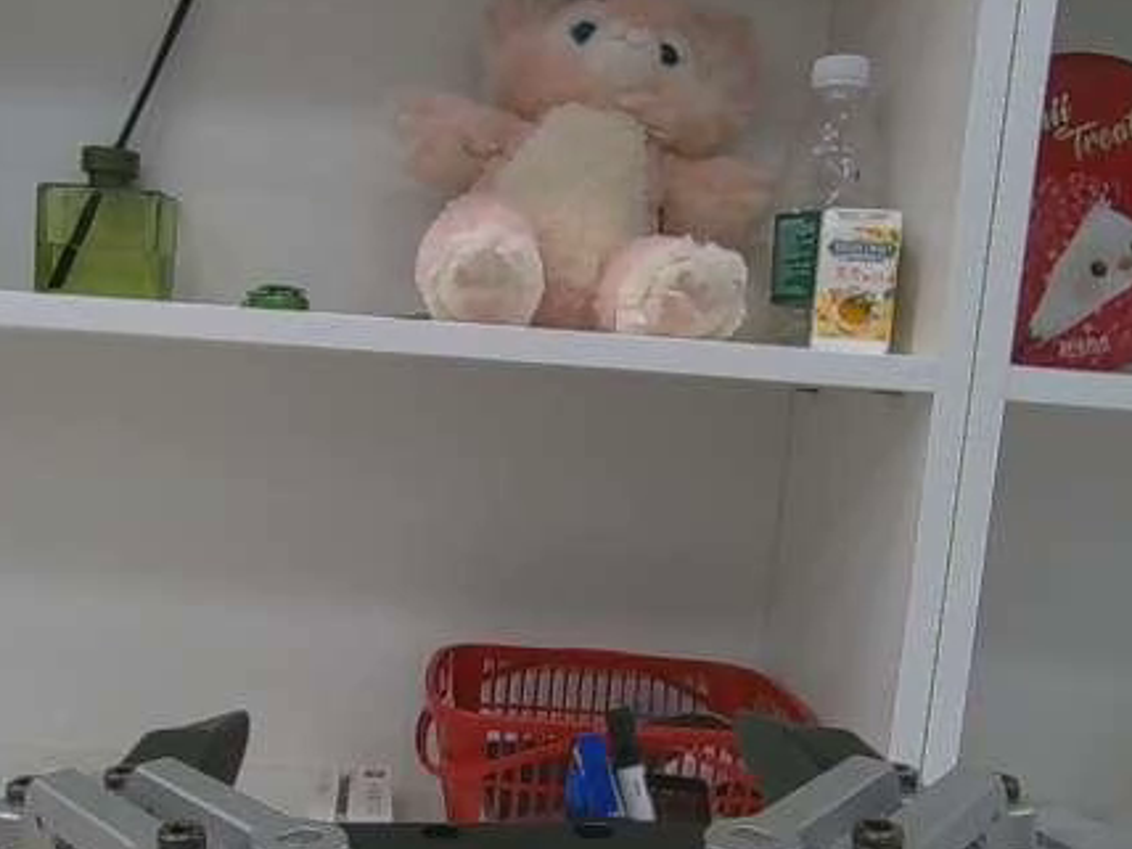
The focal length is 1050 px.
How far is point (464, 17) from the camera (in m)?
0.75
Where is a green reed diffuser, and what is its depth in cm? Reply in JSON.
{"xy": [104, 228], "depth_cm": 73.2}
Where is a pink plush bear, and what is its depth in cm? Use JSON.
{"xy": [604, 215], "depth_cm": 63.5}
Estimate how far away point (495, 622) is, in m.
0.80
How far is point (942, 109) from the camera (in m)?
0.55
